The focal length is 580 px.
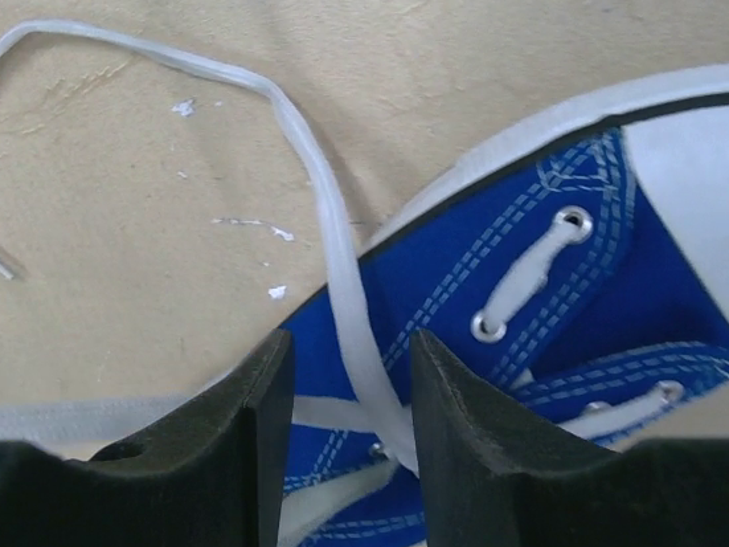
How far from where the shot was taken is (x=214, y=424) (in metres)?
0.084

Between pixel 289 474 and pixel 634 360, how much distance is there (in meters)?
0.104

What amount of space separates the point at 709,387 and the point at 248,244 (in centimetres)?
14.7

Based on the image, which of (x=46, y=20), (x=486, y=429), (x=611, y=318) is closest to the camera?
(x=486, y=429)

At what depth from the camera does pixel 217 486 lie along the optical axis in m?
0.066

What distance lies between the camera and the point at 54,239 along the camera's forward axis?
0.221m

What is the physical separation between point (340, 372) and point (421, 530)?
49mm

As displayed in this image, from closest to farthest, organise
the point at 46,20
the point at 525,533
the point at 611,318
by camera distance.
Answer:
the point at 525,533
the point at 611,318
the point at 46,20

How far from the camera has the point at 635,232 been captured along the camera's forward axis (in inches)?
5.49

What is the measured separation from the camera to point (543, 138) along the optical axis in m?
0.150

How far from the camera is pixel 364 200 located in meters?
0.192

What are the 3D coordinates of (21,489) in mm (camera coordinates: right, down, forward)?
(-21, 13, 34)

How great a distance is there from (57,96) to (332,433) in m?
0.154

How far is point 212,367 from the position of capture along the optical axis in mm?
222

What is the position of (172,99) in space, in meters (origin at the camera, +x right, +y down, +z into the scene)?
(-0.066, -0.059, 0.196)

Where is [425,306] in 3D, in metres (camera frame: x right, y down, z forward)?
(0.017, 0.009, 0.159)

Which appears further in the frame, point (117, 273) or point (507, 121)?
point (117, 273)

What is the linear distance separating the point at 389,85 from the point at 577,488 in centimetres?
15.6

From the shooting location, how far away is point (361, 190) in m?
0.191

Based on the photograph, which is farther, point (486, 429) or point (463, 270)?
point (463, 270)

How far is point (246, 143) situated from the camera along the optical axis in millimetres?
195

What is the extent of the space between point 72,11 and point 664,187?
7.61 inches

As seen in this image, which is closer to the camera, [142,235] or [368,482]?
[368,482]
